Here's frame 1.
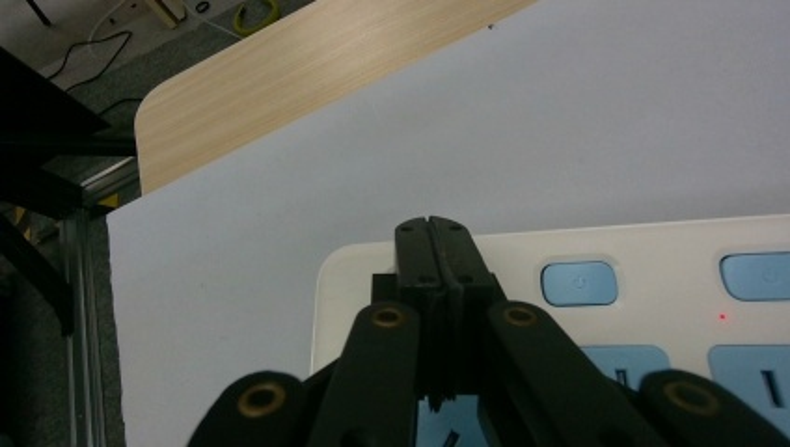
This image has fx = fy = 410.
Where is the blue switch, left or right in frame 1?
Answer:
right
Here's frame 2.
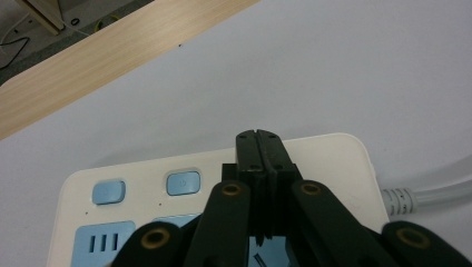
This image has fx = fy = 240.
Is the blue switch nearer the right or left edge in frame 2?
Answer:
left
